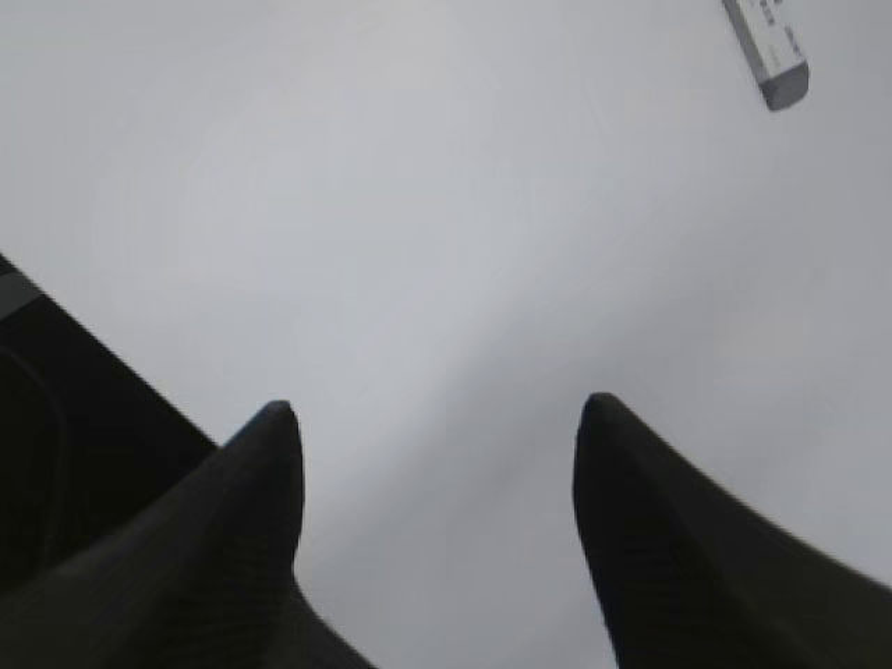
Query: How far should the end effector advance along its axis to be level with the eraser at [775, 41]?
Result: 16.9 cm
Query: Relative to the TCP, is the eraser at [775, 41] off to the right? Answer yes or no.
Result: yes
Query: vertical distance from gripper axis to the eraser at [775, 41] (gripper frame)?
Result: 5.8 cm up
